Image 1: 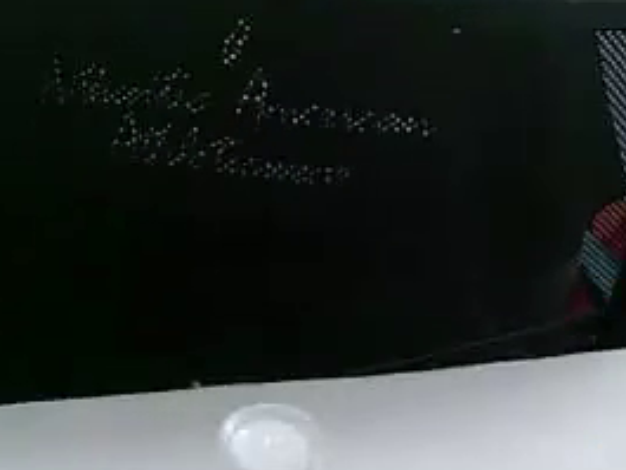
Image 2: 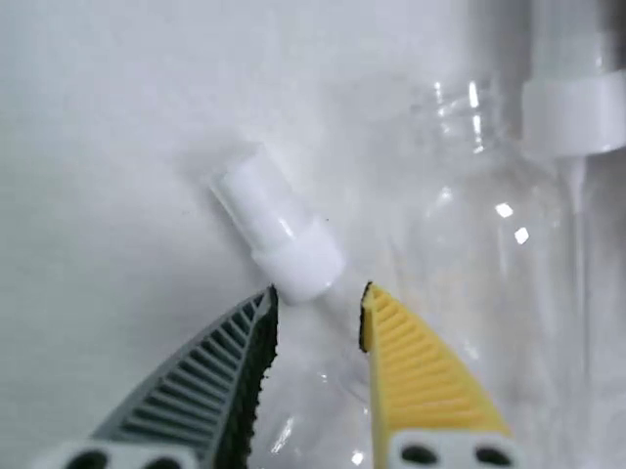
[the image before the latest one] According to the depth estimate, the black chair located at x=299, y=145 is 58 centimeters from the camera.
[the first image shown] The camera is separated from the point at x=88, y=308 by 67 centimeters.
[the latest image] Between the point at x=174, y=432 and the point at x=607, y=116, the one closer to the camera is the point at x=174, y=432.
